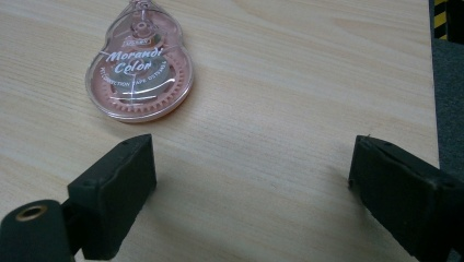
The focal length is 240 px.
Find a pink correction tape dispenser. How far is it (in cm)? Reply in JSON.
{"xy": [139, 79], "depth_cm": 10.9}
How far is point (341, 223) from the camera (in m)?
0.09
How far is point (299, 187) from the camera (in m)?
0.10
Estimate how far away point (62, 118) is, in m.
0.12
